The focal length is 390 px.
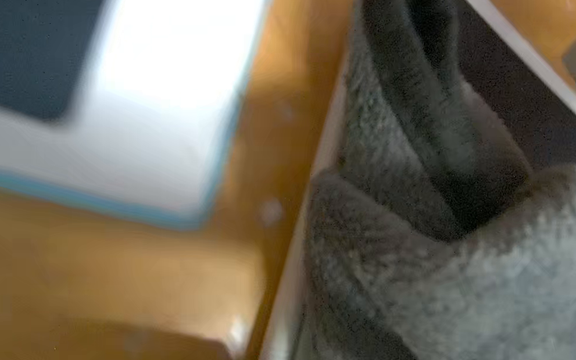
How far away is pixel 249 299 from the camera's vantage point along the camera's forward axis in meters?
0.101

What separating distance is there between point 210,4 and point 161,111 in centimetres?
2.6

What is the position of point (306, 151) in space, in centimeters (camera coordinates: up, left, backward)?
(0.7, -0.6, -10.6)

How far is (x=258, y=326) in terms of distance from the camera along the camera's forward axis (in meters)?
0.102

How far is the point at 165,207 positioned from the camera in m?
0.089

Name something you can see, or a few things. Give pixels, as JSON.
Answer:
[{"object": "crumpled grey cloth", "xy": [476, 282]}]

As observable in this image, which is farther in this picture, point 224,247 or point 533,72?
point 533,72

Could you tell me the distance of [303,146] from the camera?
0.345 feet

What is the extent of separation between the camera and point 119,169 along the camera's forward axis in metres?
0.084

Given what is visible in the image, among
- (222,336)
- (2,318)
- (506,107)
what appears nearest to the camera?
(2,318)

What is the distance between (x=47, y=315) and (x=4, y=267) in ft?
0.038

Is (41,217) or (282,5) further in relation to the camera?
(282,5)

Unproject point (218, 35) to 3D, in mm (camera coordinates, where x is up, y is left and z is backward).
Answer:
(32, 16, -92)

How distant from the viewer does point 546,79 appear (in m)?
0.161

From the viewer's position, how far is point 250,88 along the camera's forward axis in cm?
9.7

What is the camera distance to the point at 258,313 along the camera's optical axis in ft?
0.335

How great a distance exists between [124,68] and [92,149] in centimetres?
1.7

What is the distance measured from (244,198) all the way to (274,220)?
0.033 ft
